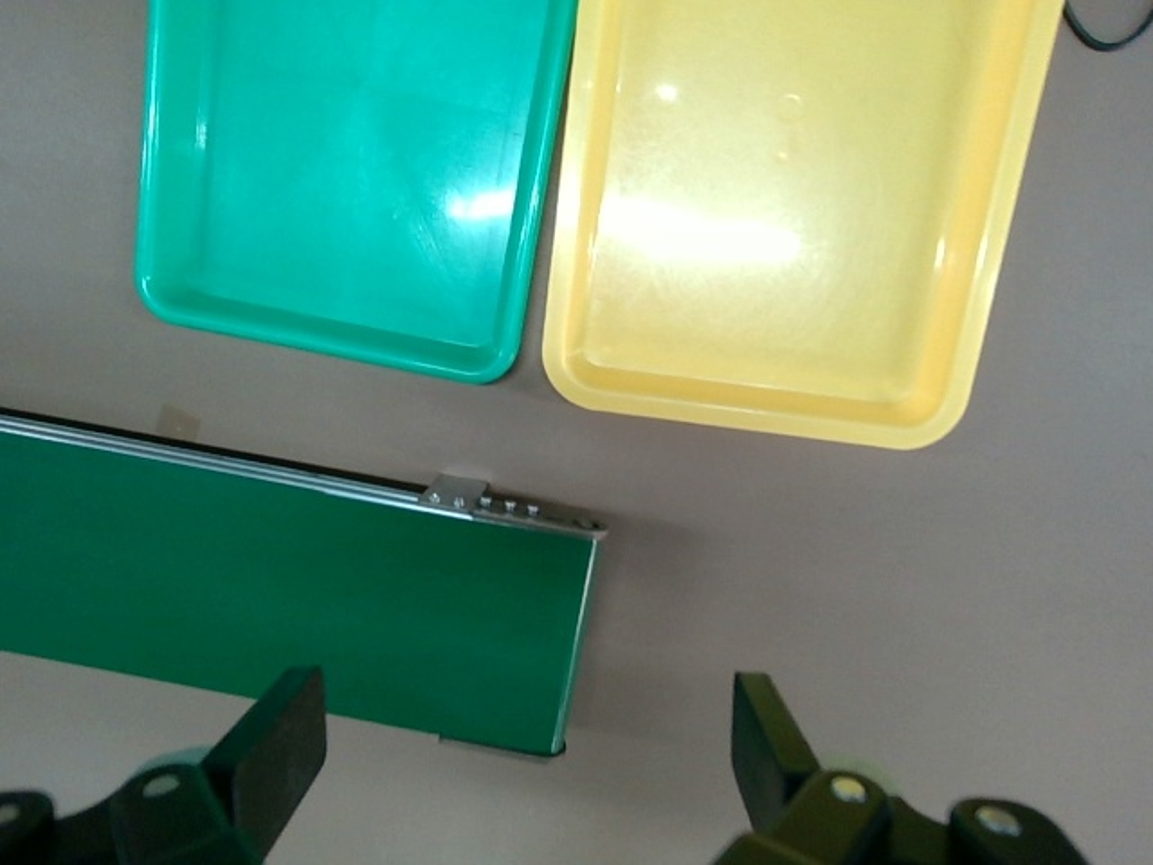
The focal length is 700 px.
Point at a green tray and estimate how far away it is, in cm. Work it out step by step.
Position in the image: (350, 152)
Edges: (142, 168), (543, 192)
Span in pixels = √((543 − 142)² + (192 − 168)²) = 402 px
True span ≈ 25.2 cm
Distance = focal length × true span ÷ span in pixels = 700 × 25.2 ÷ 402 = 43.9 cm
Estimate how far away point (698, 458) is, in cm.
47.1
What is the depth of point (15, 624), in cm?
44.8
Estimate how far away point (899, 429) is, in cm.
43.4
